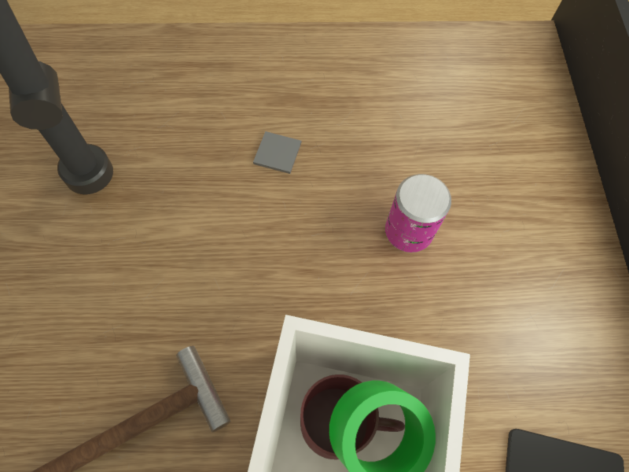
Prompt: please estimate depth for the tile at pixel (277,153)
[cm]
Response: 85.5

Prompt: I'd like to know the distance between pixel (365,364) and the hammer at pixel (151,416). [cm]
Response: 27.5

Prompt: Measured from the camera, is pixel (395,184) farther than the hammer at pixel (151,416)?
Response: yes

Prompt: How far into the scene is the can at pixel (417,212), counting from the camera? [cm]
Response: 70.1

